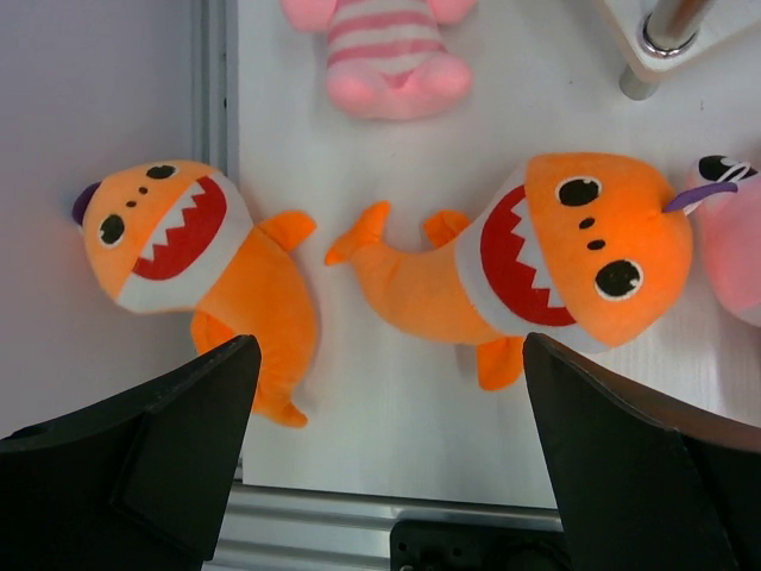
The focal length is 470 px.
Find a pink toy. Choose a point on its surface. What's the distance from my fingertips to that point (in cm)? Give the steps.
Where the fingertips would meet: at (389, 346), depth ≈ 14.9 cm
Pink toy: at (722, 183), depth ≈ 24.3 cm
Forward = object depth - fingertip depth = 24.3 - 14.9 = 9.4 cm
Right of the fingertips ≈ 17.7 cm
Down from the fingertips ≈ -7.3 cm
Total distance = sqrt(forward^2 + right^2 + down^2) = sqrt(9.4^2 + 17.7^2 + (-7.3)^2) = 21.3 cm
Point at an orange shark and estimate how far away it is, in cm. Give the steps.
Location: (173, 240)
Opposite edges: (108, 177), (315, 341)
Size in pixels = sqrt((315 - 108)^2 + (341 - 177)^2) = 264 px
Physical size ≈ 18.7 cm
Distance = focal length * physical size / size in pixels = 470 * 18.7 / 264 = 33.3 cm
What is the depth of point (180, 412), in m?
0.10
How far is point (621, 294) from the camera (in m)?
0.24
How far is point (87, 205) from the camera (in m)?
0.33
